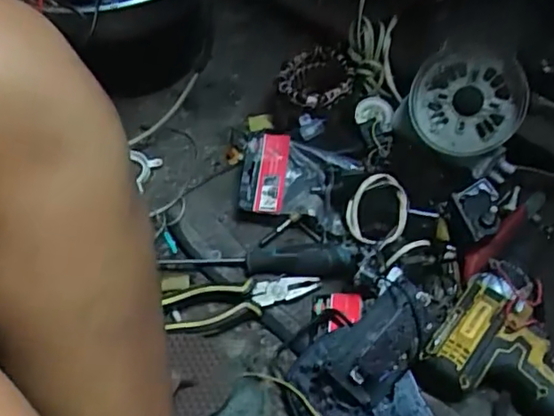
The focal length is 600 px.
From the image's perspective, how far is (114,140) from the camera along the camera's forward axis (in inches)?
11.31

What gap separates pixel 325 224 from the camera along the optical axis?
68.0cm

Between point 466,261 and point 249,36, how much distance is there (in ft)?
1.582

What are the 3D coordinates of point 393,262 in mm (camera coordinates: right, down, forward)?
(118, 55, 604)

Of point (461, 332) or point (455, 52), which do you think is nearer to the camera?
point (461, 332)

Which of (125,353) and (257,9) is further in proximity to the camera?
(257,9)

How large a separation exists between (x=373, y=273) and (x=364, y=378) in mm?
108

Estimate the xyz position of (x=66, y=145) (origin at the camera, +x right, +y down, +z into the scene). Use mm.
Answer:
(-95, -28, 267)

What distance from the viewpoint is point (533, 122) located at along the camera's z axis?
0.647 m

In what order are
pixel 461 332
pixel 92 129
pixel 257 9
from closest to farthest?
1. pixel 92 129
2. pixel 461 332
3. pixel 257 9

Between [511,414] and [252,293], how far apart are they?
273mm

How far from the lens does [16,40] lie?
0.810 ft

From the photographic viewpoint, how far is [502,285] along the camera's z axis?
57.6 centimetres

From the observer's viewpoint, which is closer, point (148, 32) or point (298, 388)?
point (298, 388)

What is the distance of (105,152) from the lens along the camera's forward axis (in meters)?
0.284

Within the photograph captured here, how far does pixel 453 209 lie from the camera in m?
0.648

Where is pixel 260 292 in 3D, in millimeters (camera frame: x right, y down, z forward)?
(-18, 90, 638)

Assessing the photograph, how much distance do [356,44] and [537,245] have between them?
32.1 centimetres

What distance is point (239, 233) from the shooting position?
68.1cm

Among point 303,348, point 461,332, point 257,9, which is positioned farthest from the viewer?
point 257,9

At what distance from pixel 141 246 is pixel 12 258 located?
0.067 meters

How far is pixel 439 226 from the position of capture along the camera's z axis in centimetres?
63.9

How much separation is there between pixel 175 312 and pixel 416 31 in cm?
44.4
